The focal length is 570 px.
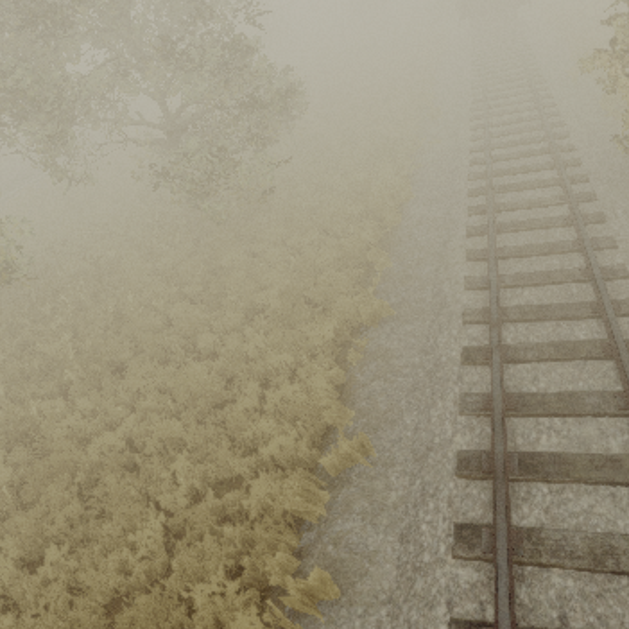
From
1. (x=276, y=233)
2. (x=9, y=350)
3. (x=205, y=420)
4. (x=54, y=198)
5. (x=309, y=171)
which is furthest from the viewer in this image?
(x=54, y=198)

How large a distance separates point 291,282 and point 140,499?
618cm

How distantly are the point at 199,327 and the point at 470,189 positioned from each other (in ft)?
23.1

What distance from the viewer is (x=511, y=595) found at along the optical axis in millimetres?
5374

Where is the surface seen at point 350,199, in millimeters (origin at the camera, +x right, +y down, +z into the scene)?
(990, -3309, 16525)

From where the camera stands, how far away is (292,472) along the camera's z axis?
8.13 metres

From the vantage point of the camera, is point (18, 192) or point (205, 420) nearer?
point (205, 420)

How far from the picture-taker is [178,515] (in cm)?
779

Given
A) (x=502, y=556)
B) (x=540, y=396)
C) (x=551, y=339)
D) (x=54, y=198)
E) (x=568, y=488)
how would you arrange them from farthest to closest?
(x=54, y=198), (x=551, y=339), (x=540, y=396), (x=568, y=488), (x=502, y=556)

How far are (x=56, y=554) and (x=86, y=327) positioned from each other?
6.94 meters

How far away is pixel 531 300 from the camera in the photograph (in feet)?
30.8

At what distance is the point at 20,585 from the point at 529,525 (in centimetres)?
617

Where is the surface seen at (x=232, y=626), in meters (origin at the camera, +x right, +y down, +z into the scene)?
(-0.85, 3.17, 5.85)

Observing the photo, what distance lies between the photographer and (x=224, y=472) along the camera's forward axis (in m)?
8.32

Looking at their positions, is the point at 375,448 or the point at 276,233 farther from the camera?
the point at 276,233

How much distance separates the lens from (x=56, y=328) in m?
12.9

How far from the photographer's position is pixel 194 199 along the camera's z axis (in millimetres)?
15194

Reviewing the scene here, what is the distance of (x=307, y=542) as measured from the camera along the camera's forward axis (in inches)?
267

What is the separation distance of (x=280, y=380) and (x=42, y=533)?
13.9 feet

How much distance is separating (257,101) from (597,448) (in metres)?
11.2

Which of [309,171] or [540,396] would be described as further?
[309,171]

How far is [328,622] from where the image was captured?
5.74m
